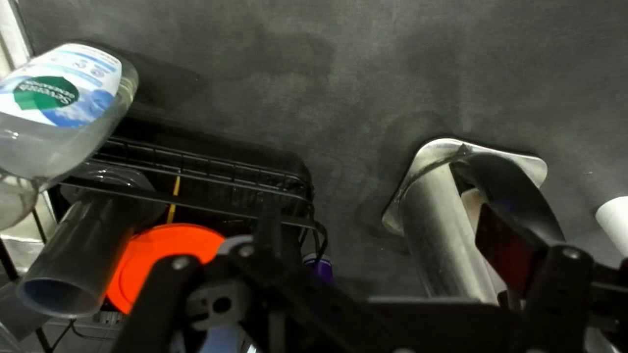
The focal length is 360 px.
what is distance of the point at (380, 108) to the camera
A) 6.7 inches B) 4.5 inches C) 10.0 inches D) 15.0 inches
D) 15.0 inches
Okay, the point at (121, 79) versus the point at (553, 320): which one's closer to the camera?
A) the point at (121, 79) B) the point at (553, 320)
B) the point at (553, 320)
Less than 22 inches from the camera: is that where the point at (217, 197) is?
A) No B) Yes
B) Yes
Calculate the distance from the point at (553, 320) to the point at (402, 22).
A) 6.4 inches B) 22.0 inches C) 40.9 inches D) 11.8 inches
D) 11.8 inches
